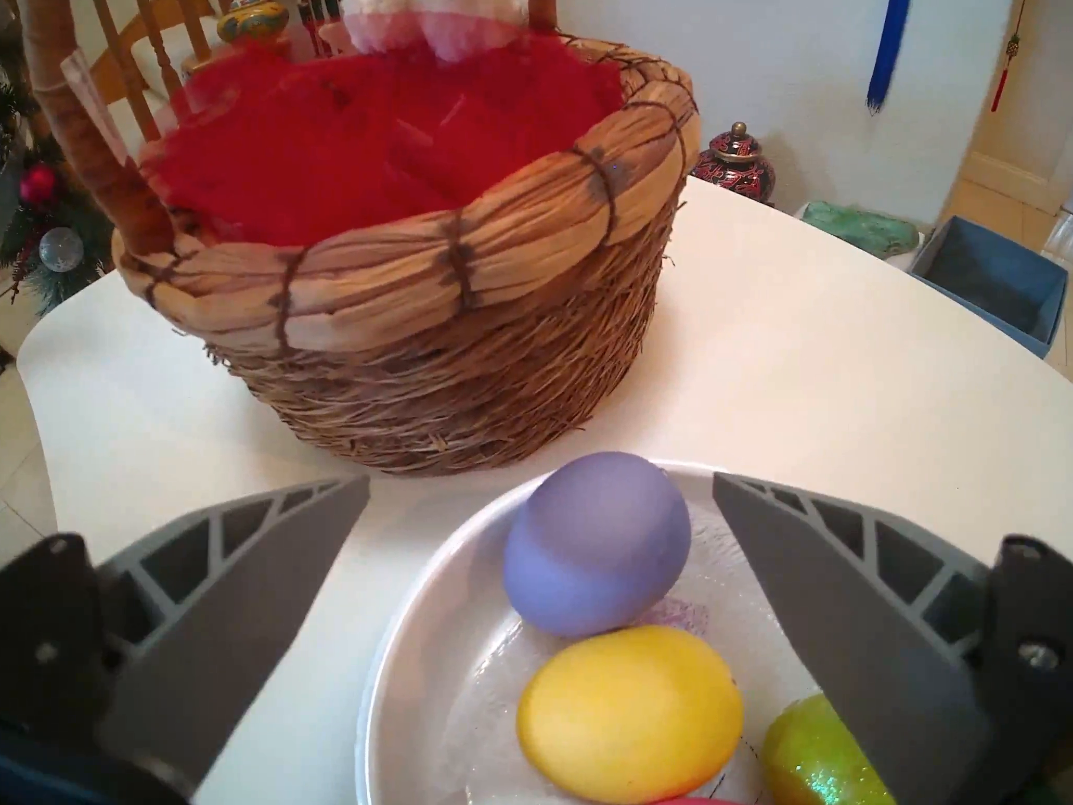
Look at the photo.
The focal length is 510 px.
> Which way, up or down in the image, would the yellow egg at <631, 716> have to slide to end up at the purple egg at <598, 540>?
up
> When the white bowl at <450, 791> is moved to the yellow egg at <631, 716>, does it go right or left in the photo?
right
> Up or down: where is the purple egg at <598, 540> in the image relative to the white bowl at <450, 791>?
up
